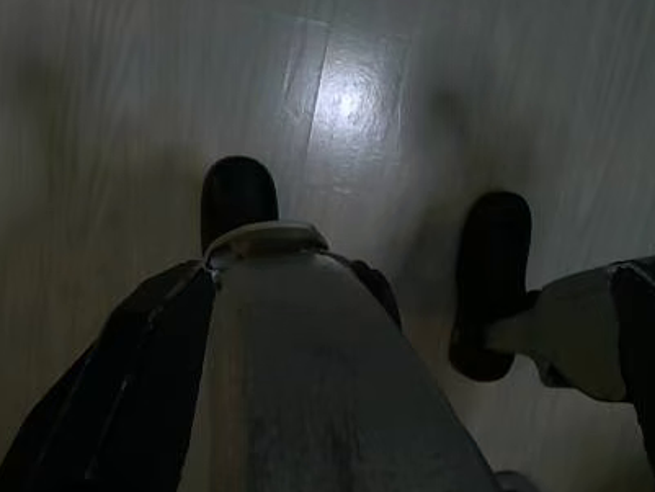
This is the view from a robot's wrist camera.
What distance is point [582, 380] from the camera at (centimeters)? About 39.3 centimeters.
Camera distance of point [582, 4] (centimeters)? About 58.4 centimeters.
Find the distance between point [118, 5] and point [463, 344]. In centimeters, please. About 41.9 centimeters.
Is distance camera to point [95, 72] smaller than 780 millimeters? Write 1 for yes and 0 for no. 1
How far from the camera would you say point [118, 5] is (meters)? About 0.554 meters.
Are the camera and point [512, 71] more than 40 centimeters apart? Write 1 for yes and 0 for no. 1
